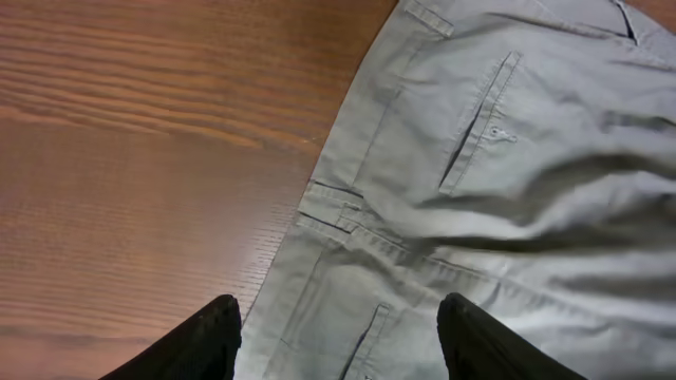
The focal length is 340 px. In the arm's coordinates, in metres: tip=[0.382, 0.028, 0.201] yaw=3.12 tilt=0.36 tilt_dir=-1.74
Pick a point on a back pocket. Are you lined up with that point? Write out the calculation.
Back pocket: pixel (476, 137)
Going straight down, the gripper lands at: (326, 205)
Offset right in the image: about 0.133 m
Offset up in the image: about 0.061 m
Image right, in the arm's axes = (cos(yaw), sin(yaw)) = (cos(3.12), sin(3.12)) = (-1.000, 0.022)
Image up, in the arm's axes = (-sin(yaw), cos(yaw)) = (-0.022, -1.000)
Move = offset right * image right + offset up * image up = 0.133 * (-1.000, 0.022) + 0.061 * (-0.022, -1.000) = (-0.134, -0.058) m
New position = tip + move = (0.382, 0.028) + (-0.134, -0.058) = (0.248, -0.030) m
Distance to move = sqrt((-0.134)^2 + (-0.058)^2) = 0.146 m
Lined up (within 0.02 m)? 0.146 >= 0.02, so no
